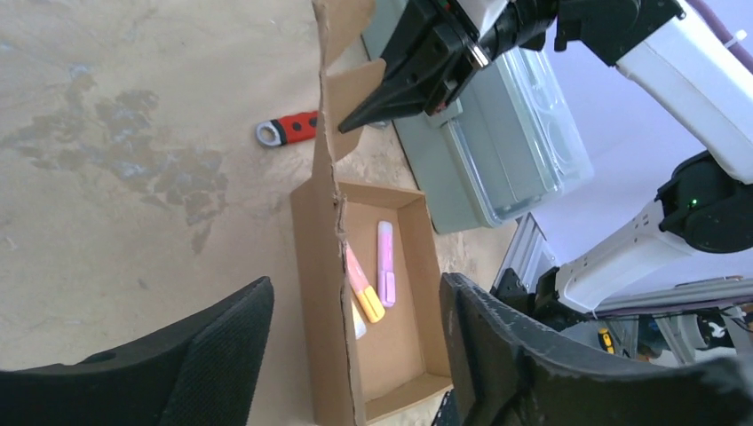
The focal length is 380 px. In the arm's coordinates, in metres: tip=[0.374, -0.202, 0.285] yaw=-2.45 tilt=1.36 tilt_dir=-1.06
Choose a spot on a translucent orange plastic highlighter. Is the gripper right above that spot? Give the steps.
Translucent orange plastic highlighter: pixel (364, 292)
Going straight down, the gripper lands at: (176, 345)
Error right in the image: about 0.200 m
Error up in the image: about 0.080 m
Image right, in the arm's axes = (cos(yaw), sin(yaw)) = (cos(-2.45), sin(-2.45)) = (-0.770, -0.638)
Image up, in the arm's axes = (-sin(yaw), cos(yaw)) = (0.638, -0.770)
Move = error right * image right + error up * image up = 0.200 * (-0.770, -0.638) + 0.080 * (0.638, -0.770) = (-0.103, -0.189) m
Goal = tip + move = (0.374, -0.202) + (-0.103, -0.189) = (0.271, -0.391) m
Length of the move = sqrt((-0.103)^2 + (-0.189)^2) = 0.215 m
Lined up (within 0.02 m)? 0.215 >= 0.02, so no
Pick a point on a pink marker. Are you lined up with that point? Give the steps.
Pink marker: pixel (385, 268)
Going straight down, the gripper lands at: (176, 345)
Error right in the image: about 0.241 m
Error up in the image: about 0.121 m
Image right, in the arm's axes = (cos(yaw), sin(yaw)) = (cos(-2.45), sin(-2.45)) = (-0.770, -0.638)
Image up, in the arm's axes = (-sin(yaw), cos(yaw)) = (0.638, -0.770)
Move = error right * image right + error up * image up = 0.241 * (-0.770, -0.638) + 0.121 * (0.638, -0.770) = (-0.108, -0.247) m
Goal = tip + move = (0.374, -0.202) + (-0.108, -0.247) = (0.266, -0.449) m
Length of the move = sqrt((-0.108)^2 + (-0.247)^2) = 0.270 m
Lined up (within 0.02 m)? 0.270 >= 0.02, so no
